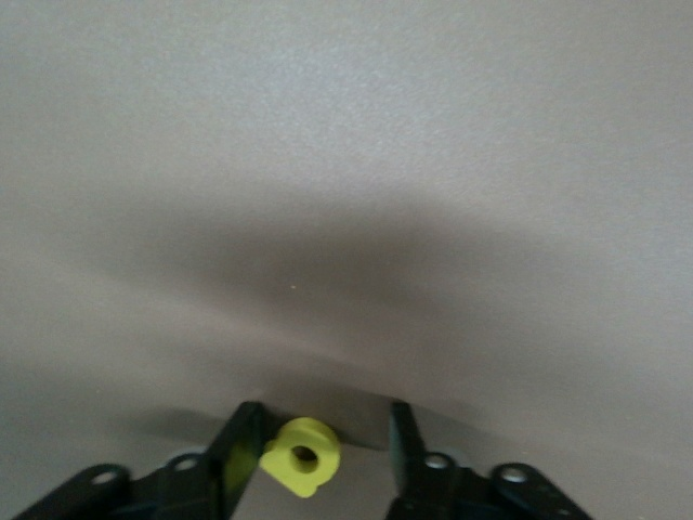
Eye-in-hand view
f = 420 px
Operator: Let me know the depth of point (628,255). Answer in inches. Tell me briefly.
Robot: Estimated at 5 in.
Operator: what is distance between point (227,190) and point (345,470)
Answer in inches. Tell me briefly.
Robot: It comes to 4 in.
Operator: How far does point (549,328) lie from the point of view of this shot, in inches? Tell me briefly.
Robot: Maybe 6 in.
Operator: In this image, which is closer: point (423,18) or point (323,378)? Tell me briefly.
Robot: Point (423,18) is the nearer one.
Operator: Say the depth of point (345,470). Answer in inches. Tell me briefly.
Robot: It's 6 in away.
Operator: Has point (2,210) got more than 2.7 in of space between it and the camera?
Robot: Yes
